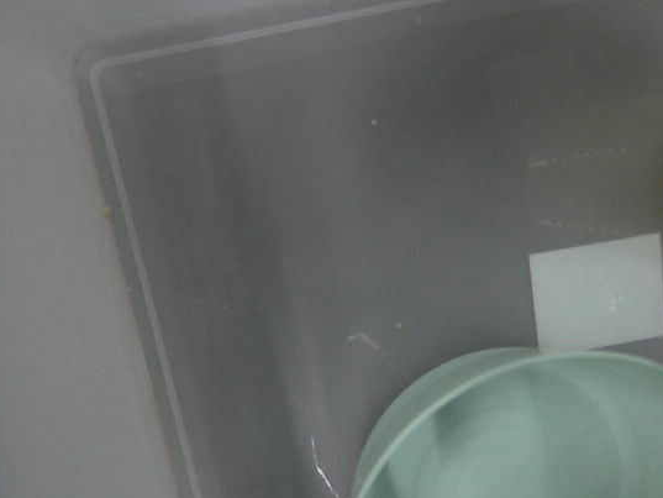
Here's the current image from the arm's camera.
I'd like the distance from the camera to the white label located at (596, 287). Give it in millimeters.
Its depth is about 191 mm.

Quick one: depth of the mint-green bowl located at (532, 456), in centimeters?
Roughly 19.3 cm from the viewpoint.

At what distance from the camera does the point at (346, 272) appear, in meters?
0.182 m or so.

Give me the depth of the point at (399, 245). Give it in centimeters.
The point at (399, 245) sits about 18.3 cm away.

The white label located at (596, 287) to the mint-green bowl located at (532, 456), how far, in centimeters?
It's about 6.1 cm.

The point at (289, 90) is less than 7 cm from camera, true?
No

